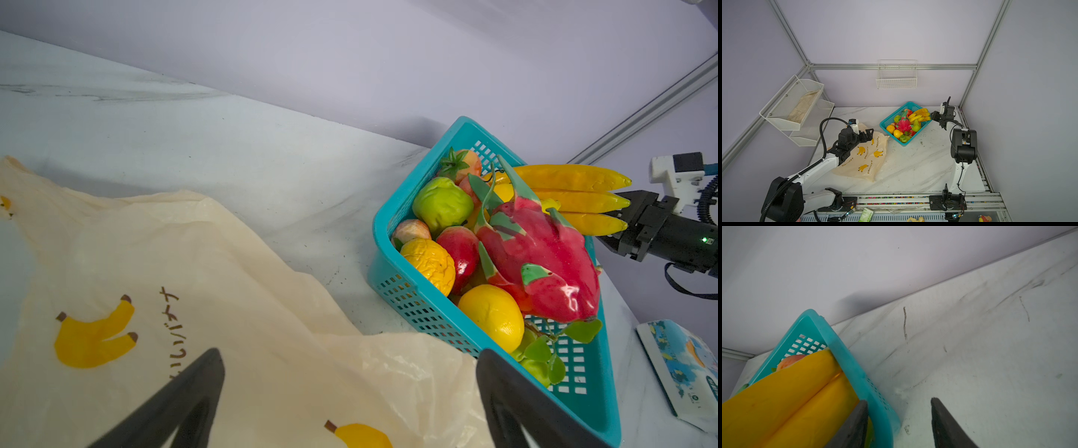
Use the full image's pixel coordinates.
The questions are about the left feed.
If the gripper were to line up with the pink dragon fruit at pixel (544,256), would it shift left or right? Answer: Looks like right.
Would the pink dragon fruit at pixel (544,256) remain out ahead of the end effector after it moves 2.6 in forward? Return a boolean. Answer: True
